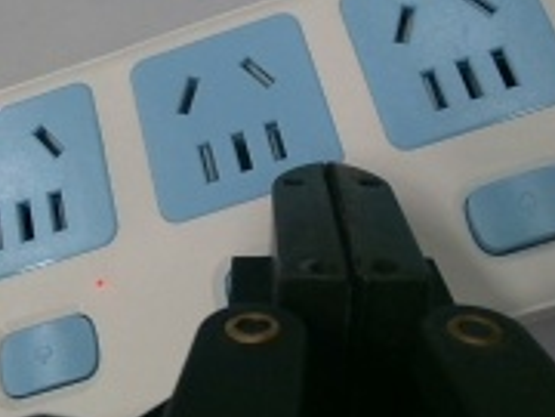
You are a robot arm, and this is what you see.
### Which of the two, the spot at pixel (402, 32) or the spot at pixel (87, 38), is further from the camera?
Measured from the camera, the farther of the spot at pixel (402, 32) and the spot at pixel (87, 38) is the spot at pixel (87, 38).

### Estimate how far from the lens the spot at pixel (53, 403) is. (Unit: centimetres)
The distance from the camera to the spot at pixel (53, 403) is 11.3cm.

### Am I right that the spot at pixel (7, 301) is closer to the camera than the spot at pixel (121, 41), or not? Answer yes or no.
Yes.

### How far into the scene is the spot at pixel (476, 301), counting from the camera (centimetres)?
From where the picture was taken, the spot at pixel (476, 301) is about 10.8cm away.

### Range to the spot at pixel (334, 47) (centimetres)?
The spot at pixel (334, 47) sits 12.3cm from the camera.

